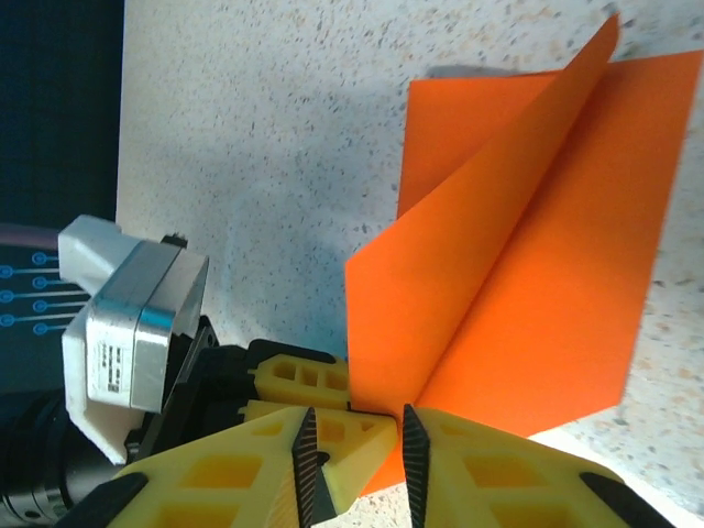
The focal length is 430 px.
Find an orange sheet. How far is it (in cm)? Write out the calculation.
Location: (495, 303)
Edges: (401, 193), (654, 253)
Span in pixels = √((654 − 401)² + (253 − 193)²) = 260 px
Real span ≈ 9.7 cm
Depth = focal length × real span / span in pixels = 430 × 9.7 / 260 = 16.0 cm
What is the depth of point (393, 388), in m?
0.171
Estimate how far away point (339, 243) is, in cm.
22.6
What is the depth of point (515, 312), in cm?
14.8
